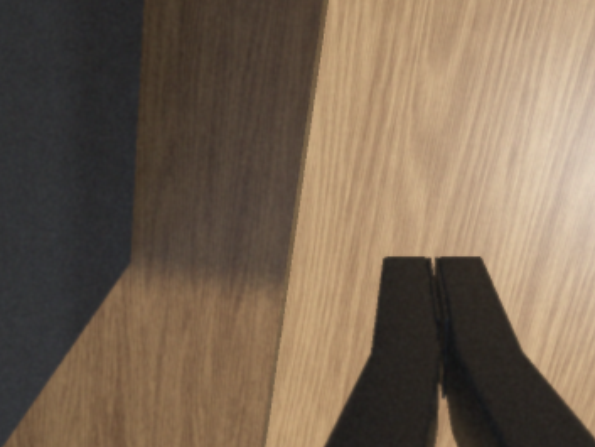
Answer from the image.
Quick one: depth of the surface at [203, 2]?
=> About 82.8 cm.
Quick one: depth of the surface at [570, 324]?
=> About 26.9 cm.
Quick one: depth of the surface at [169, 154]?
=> About 92.3 cm.
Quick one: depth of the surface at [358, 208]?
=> About 25.5 cm.
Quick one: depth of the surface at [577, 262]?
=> About 25.6 cm.
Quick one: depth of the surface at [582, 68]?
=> About 22.3 cm.
